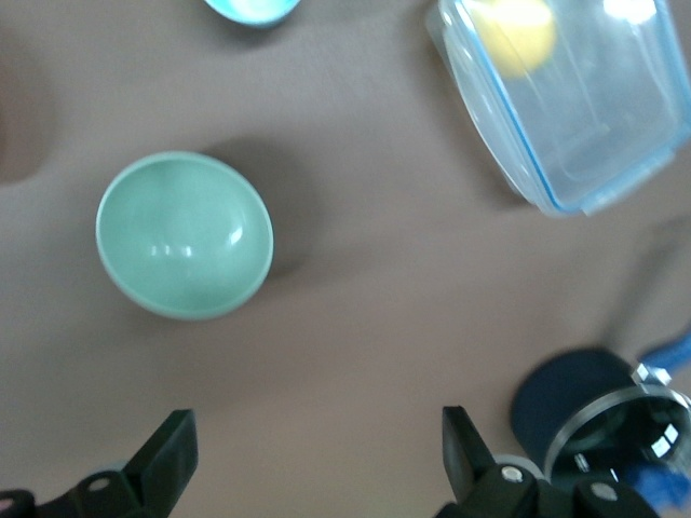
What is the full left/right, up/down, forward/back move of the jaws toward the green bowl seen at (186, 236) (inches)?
left: 5.2; up: 2.2; forward: 8.7
